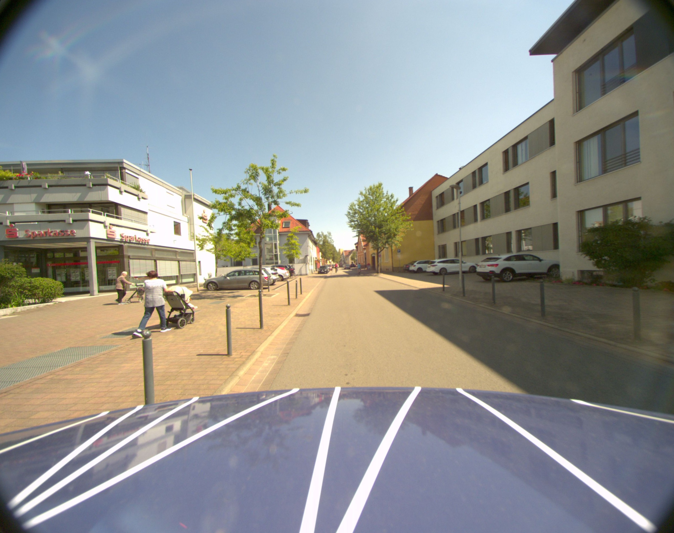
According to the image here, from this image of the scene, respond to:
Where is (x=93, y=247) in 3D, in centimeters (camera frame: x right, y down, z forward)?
(-1456, -129, 1406)

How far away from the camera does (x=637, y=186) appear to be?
891 cm

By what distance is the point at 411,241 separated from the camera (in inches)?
1296

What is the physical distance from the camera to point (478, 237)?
22988 mm

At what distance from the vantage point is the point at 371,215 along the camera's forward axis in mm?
27686

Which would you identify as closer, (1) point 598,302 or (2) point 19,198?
(1) point 598,302

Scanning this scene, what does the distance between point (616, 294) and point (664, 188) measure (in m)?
3.98

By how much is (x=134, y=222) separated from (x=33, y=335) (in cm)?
1471

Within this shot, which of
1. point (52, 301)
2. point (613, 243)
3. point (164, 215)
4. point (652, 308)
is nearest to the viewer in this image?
point (652, 308)

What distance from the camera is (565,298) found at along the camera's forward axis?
8.47 meters

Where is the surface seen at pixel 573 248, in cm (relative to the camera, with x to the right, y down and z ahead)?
(1139, -100, 1145)

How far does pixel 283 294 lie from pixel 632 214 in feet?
53.3

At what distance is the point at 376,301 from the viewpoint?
393 inches

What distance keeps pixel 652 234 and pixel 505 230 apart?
1251cm

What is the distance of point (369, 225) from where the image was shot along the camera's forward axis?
29966 mm

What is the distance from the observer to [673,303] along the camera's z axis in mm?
6609

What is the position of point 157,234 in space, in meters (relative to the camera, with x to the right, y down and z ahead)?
(-15.47, -2.99, 20.29)

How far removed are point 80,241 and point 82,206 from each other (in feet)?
14.8

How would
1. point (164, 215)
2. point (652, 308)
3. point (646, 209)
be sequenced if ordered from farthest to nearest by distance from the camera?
point (164, 215), point (646, 209), point (652, 308)

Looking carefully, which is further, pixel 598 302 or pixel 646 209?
pixel 646 209

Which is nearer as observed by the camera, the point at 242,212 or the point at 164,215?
the point at 242,212

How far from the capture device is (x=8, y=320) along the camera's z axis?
9271 mm

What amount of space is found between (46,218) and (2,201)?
17.3 feet
